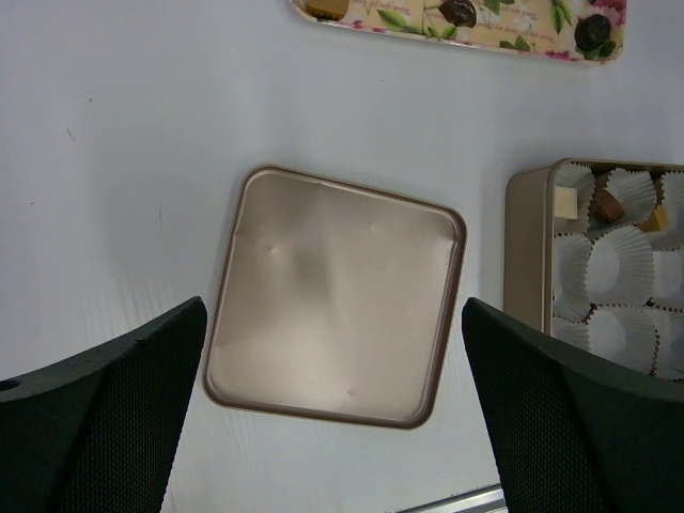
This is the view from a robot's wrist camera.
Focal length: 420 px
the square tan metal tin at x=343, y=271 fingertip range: 189 mm
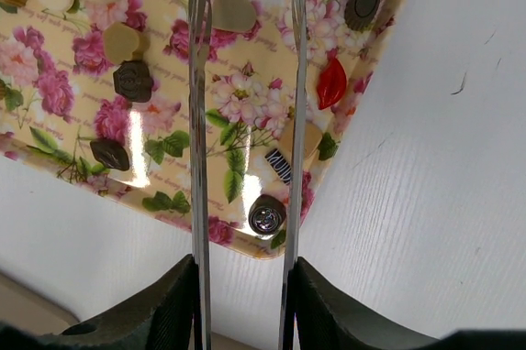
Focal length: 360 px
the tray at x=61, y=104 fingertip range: 210 mm
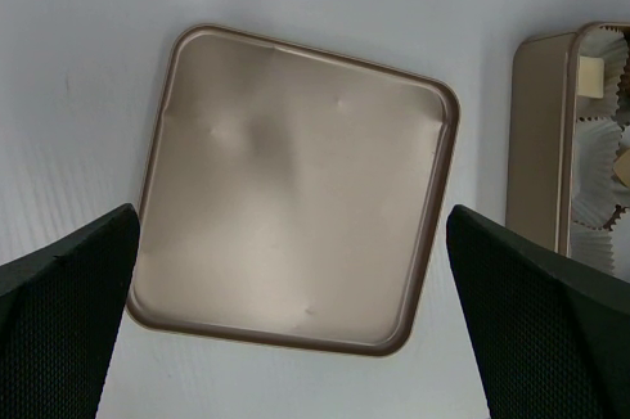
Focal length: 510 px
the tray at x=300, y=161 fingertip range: 171 mm
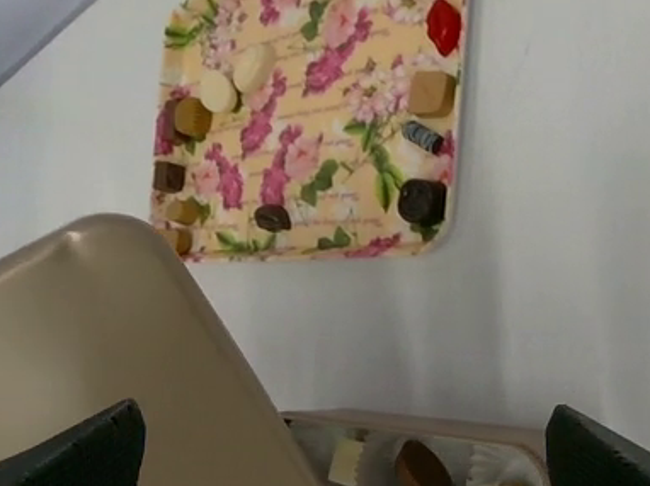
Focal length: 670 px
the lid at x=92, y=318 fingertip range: 100 mm
